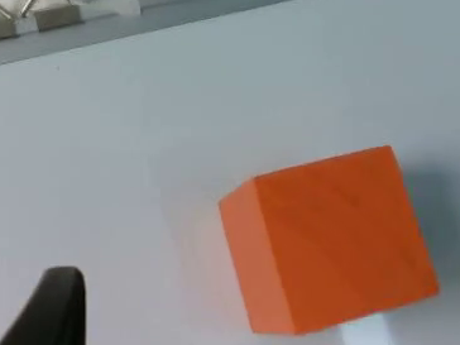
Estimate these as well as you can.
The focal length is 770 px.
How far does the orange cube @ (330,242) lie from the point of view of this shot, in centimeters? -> 25.2 centimeters
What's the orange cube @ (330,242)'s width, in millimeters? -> 70 millimeters
